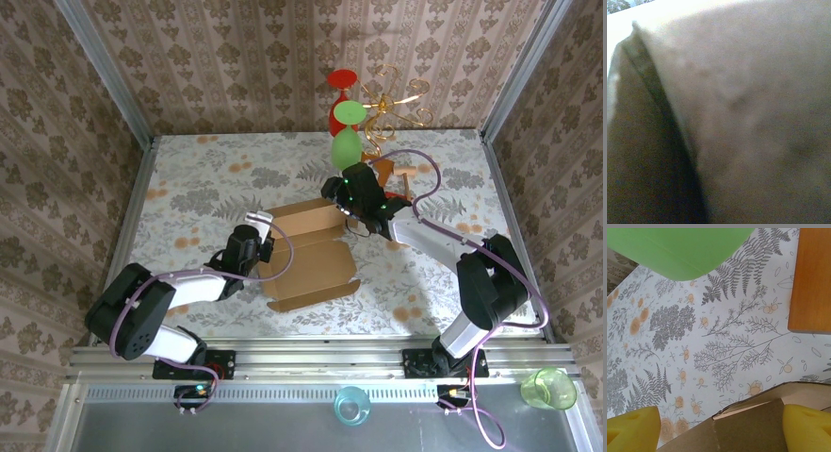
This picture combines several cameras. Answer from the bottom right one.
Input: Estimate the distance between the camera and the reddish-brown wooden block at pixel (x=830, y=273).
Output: It's 19.6 centimeters away.
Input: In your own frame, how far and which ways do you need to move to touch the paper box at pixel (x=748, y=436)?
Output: 1.4 centimeters right, 1.8 centimeters down and 0.3 centimeters forward from the fingertips.
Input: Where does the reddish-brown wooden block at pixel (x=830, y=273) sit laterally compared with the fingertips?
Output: Close to 11.0 centimeters right.
